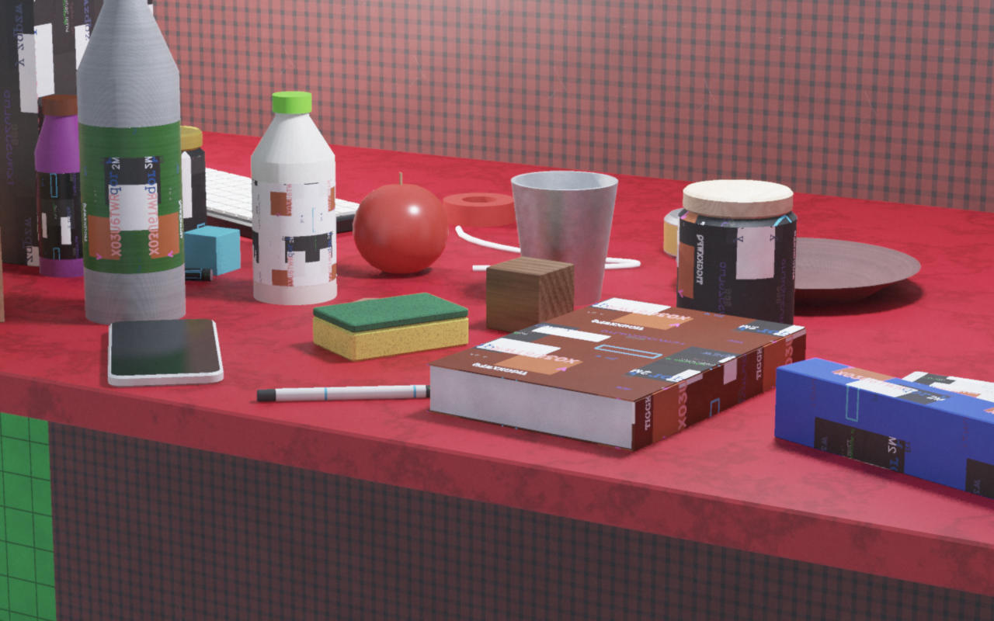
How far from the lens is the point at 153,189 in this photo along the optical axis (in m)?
1.756

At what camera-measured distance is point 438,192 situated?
2.305 meters

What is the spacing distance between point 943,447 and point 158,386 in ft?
1.765

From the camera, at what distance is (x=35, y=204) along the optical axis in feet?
6.431

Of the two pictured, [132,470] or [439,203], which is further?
[132,470]

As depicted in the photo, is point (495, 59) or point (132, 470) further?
point (132, 470)

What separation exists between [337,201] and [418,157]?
342 millimetres

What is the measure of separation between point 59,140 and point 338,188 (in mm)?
461

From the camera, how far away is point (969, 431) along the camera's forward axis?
137.6cm

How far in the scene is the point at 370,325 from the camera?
5.481 ft

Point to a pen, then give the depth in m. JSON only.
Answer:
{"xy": [343, 393], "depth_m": 1.571}

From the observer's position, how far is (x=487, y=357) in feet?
5.104

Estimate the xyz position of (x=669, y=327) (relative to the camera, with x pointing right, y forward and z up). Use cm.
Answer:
(11.9, 163.8, -1.2)

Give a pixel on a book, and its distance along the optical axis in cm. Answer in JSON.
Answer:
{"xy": [615, 372], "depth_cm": 152.0}

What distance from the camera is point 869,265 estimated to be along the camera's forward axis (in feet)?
6.340

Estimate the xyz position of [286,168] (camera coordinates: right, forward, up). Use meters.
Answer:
(-0.161, 1.816, 0.109)

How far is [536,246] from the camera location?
6.003 feet

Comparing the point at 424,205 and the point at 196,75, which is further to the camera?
the point at 196,75
